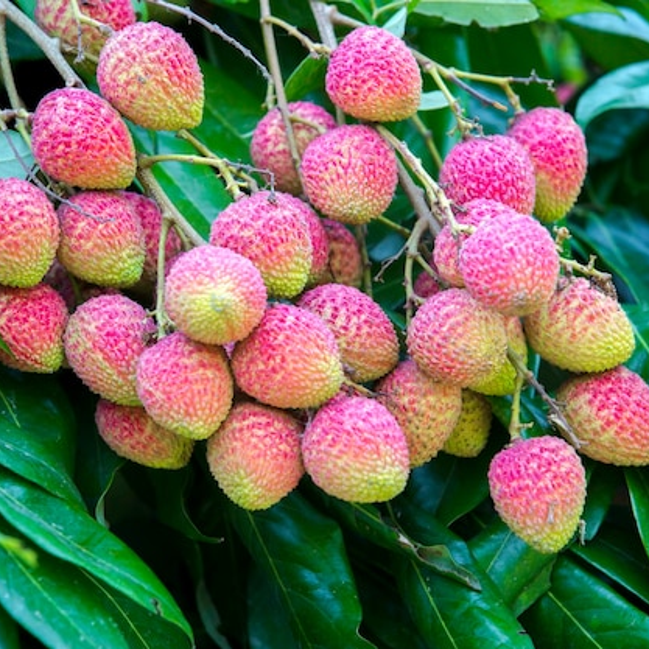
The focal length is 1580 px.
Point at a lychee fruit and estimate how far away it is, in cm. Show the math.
Location: (553, 159)
Opposite edges: (543, 106), (562, 217)
Size in pixels = √((562 - 543)² + (217 - 106)²) = 113 px
Physical size ≈ 3.7 cm
Depth = focal length × physical size / size in pixels = 1580 × 3.7 / 113 = 51.7 cm
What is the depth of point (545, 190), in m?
0.522
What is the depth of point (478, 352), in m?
0.464
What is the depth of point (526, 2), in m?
0.581
